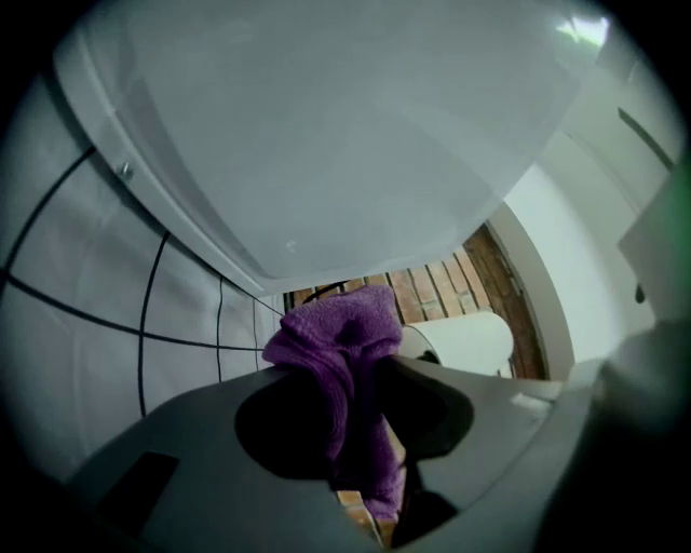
Query: Is the surface at (x=456, y=302) set back farther from the camera than the purple cloth at pixel (x=339, y=337)?
Result: yes
Query: Is the separation between the surface at (x=368, y=375) and the camera under 200 mm?
Result: yes
Query: The surface at (x=437, y=243) or the surface at (x=430, y=257), which one's closer?
Result: the surface at (x=437, y=243)
Query: is the surface at (x=295, y=297) further away than 640 mm from cam
Result: no
